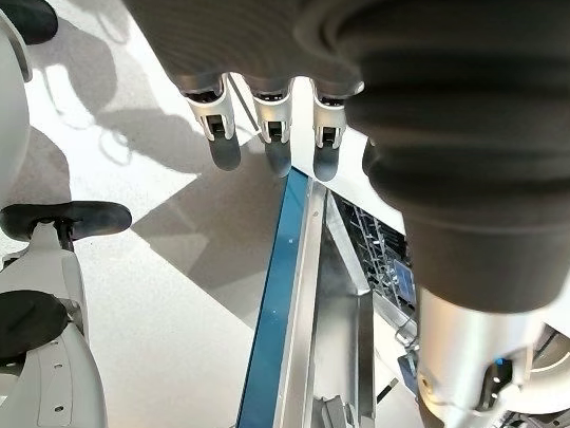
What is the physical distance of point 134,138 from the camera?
642 millimetres

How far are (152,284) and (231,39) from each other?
818 mm

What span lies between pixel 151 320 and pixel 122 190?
37.0 centimetres

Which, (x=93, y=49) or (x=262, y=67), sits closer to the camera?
(x=262, y=67)

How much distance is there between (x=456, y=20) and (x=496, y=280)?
0.046m

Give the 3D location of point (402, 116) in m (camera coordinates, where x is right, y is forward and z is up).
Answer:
(0.020, 0.057, 0.016)

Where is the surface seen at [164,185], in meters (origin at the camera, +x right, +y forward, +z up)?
(-0.248, 0.701, 0.057)

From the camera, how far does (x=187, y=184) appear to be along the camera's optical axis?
0.715m

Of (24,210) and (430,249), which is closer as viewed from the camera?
(430,249)

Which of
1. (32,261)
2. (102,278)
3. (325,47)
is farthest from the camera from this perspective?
(102,278)

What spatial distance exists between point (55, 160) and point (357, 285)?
0.678 metres

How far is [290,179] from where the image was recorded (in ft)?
2.096

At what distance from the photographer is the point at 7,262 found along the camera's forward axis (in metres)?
0.529

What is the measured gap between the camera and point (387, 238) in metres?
0.565

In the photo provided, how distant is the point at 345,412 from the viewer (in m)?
0.554

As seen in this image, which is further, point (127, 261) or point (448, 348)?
point (127, 261)

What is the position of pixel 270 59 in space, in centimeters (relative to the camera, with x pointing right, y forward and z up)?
(-0.3, 7.7, 3.4)

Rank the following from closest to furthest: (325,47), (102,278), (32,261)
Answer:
(325,47), (32,261), (102,278)

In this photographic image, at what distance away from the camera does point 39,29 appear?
19.63 inches

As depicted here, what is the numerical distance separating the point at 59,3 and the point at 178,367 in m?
0.914

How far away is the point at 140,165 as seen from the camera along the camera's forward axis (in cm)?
66.9

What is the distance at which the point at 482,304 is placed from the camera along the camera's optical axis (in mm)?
65

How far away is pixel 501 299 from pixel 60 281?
505 mm
